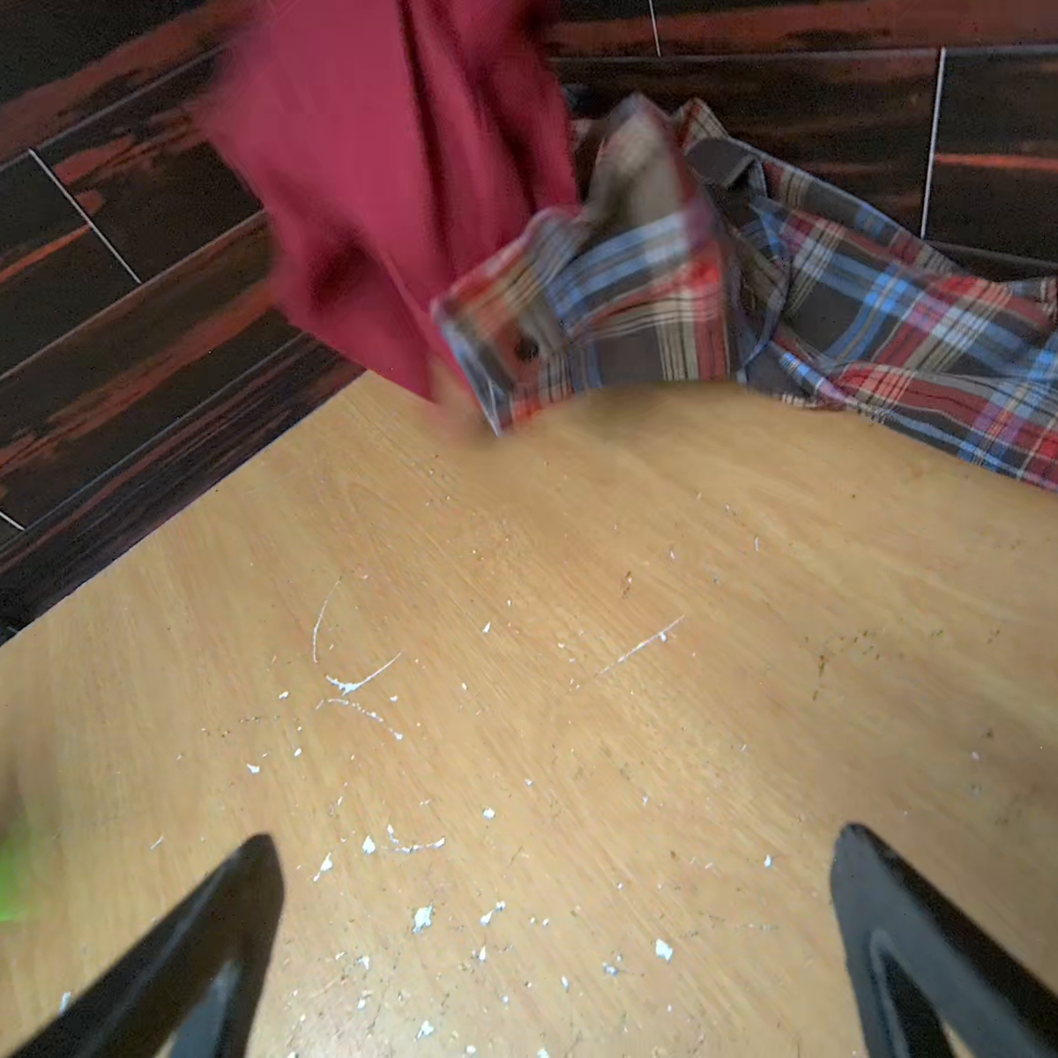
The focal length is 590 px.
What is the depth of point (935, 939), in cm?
7.5
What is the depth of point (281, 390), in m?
0.657
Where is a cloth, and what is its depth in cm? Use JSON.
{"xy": [388, 115], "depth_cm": 32.0}
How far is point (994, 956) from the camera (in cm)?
7.1
